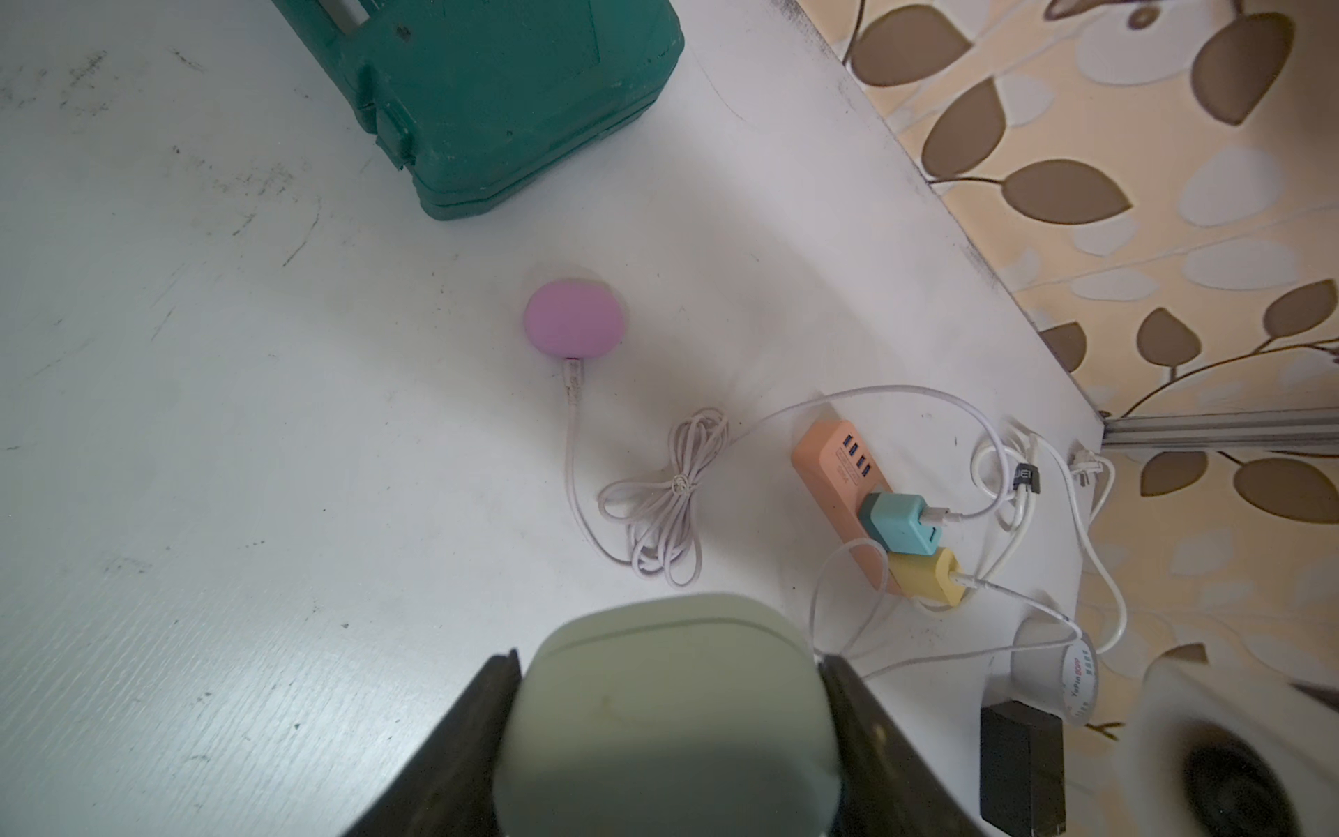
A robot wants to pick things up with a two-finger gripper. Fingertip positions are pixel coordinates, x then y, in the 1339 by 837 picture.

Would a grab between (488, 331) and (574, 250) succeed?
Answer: No

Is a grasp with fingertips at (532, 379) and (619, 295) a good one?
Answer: Yes

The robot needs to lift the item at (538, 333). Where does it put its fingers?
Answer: [[534, 273], [603, 375]]

